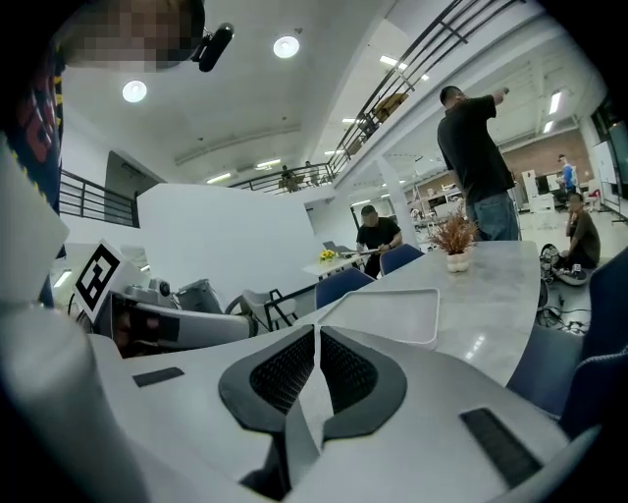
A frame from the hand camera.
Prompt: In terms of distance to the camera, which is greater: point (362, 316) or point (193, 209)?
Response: point (193, 209)

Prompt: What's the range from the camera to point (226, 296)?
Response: 8.9 feet

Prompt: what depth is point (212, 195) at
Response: 8.5 feet

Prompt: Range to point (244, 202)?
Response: 9.3 feet

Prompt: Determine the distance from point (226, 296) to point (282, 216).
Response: 6.7 feet

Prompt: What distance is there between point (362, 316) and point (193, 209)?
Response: 11.3 feet

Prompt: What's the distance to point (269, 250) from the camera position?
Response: 10.0 feet

